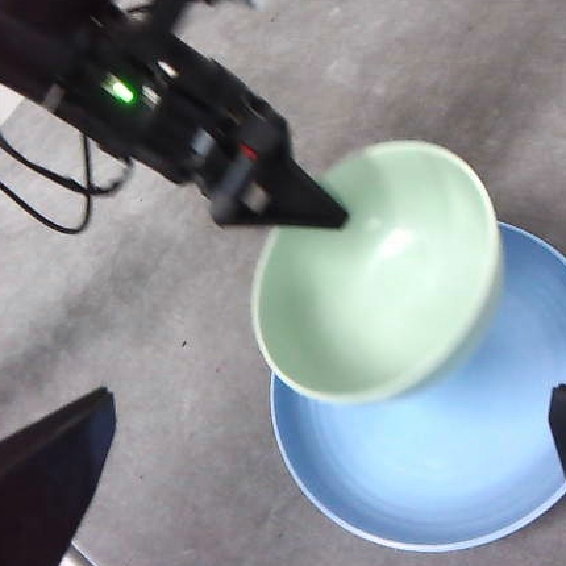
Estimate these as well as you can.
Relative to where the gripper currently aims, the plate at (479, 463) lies 3.1 inches right and 5.7 inches down.
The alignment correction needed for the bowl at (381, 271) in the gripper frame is 1.1 inches right and 2.3 inches down.
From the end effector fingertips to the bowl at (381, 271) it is 8.9 inches.
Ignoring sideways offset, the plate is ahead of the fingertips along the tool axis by 6.1 inches.
